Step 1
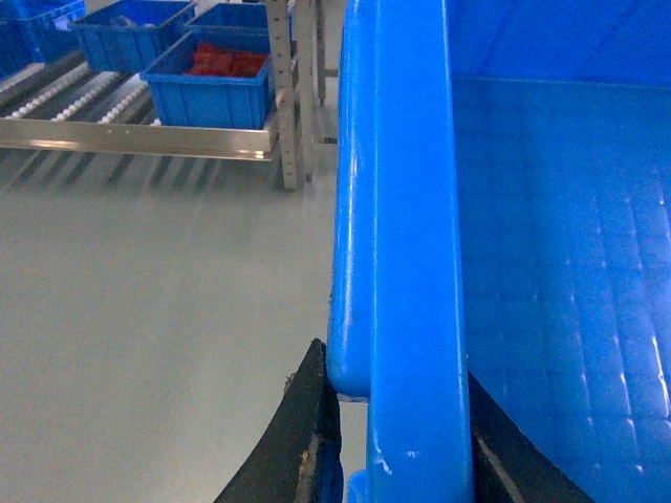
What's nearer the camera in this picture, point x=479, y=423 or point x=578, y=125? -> Point x=479, y=423
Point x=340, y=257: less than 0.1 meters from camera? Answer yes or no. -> Yes
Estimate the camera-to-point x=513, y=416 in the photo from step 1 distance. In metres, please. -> 0.209 meters
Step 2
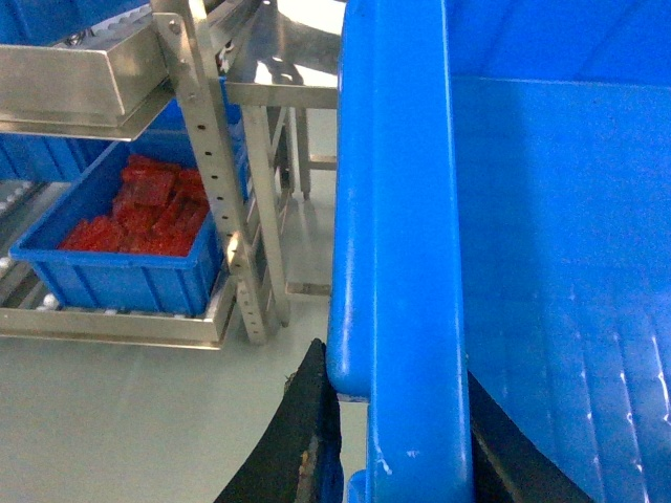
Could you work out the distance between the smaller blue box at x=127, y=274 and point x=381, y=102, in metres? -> 0.843 meters
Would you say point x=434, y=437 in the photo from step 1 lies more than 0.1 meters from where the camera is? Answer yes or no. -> No
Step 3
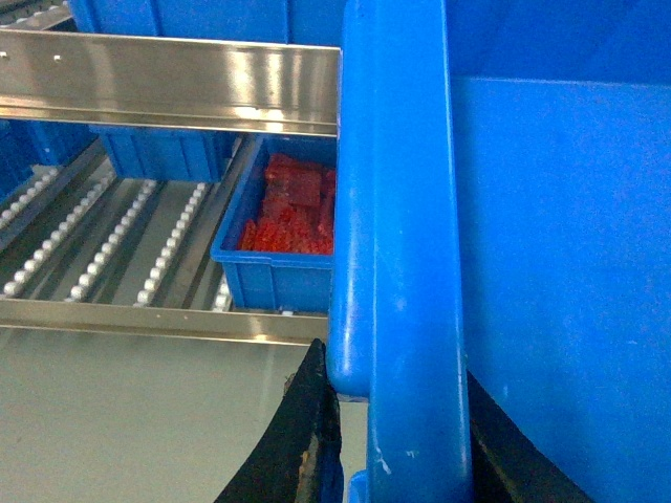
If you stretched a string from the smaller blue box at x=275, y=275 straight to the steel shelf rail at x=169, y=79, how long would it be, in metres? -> 0.407 meters
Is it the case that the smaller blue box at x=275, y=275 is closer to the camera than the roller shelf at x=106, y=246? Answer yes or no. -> Yes
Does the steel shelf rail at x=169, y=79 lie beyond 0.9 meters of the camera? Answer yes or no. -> No
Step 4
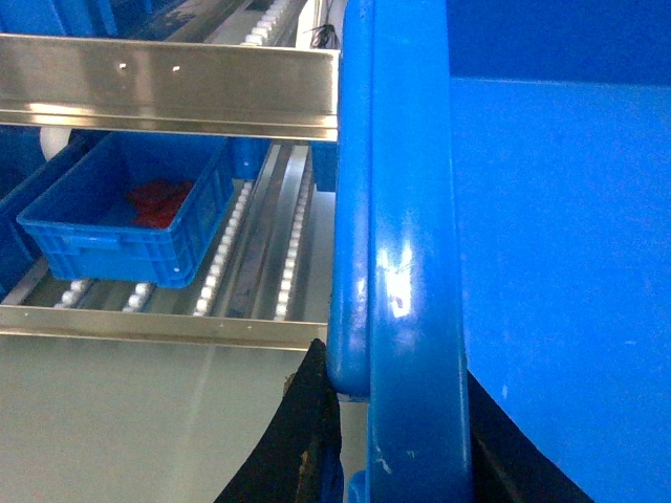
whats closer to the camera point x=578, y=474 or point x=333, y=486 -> Point x=333, y=486
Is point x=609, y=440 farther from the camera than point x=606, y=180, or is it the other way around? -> Point x=606, y=180
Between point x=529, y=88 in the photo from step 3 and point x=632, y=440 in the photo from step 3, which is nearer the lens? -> Point x=632, y=440 in the photo from step 3
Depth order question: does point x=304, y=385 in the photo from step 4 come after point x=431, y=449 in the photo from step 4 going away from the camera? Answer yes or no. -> Yes
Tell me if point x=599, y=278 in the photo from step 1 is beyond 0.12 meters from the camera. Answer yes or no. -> Yes
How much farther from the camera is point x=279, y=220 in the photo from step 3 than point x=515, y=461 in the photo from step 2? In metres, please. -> 0.876 meters
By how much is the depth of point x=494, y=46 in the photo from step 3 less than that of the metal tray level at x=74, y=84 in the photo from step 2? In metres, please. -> 0.208 meters
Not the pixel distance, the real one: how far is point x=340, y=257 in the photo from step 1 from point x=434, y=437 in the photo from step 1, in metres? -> 0.034 meters
